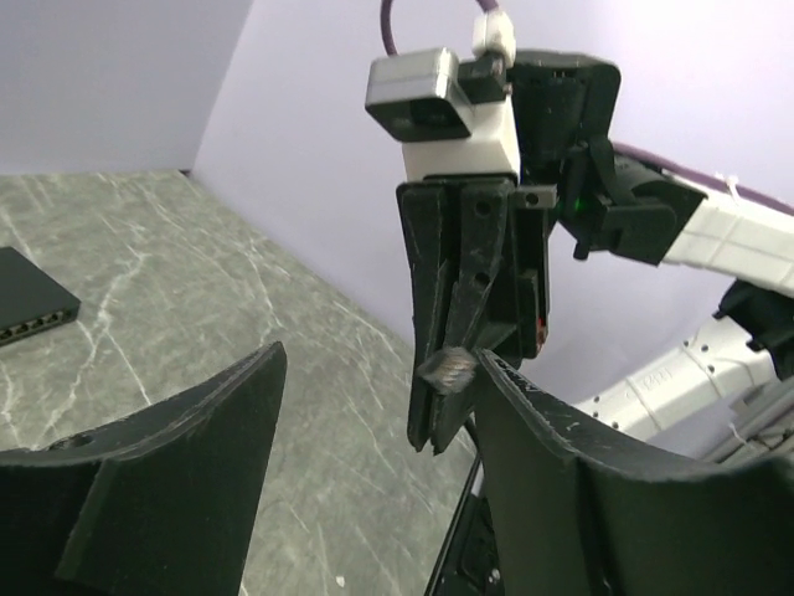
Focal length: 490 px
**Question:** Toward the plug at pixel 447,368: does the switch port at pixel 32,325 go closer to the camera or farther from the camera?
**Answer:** Closer

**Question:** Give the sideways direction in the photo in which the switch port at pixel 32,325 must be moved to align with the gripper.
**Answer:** Right

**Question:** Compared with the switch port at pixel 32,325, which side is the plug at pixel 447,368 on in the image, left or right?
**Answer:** Right

